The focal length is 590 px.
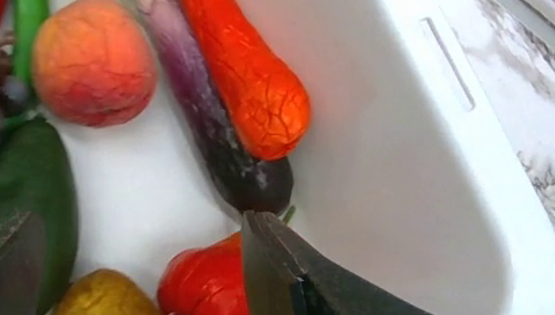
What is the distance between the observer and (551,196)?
0.429m

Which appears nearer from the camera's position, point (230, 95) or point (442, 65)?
point (442, 65)

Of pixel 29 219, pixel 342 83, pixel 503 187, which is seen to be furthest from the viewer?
pixel 342 83

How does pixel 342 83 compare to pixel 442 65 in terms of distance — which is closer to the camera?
pixel 442 65

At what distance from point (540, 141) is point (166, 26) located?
10.69 inches

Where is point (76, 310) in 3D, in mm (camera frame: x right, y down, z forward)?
(-94, 72, 264)

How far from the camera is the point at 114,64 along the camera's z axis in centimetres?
26.6

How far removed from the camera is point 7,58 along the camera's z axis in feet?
0.850

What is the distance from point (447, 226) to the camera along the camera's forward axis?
9.62 inches

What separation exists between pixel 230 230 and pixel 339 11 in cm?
14.5

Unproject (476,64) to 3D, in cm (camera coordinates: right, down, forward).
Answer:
(13.1, -6.3, 42.5)

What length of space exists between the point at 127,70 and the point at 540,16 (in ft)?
1.049

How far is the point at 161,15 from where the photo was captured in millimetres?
314

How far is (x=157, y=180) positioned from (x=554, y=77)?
0.965ft

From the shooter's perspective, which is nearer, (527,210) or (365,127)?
(527,210)

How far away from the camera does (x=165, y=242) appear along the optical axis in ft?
1.049

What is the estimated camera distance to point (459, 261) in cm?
24.2

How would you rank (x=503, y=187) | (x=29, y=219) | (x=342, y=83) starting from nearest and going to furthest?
1. (x=29, y=219)
2. (x=503, y=187)
3. (x=342, y=83)

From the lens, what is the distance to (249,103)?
27.7 centimetres

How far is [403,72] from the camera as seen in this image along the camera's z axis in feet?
0.761

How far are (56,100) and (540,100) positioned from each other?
1.088 ft

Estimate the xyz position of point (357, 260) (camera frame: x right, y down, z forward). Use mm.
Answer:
(38, 52, 307)

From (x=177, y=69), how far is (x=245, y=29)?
44mm
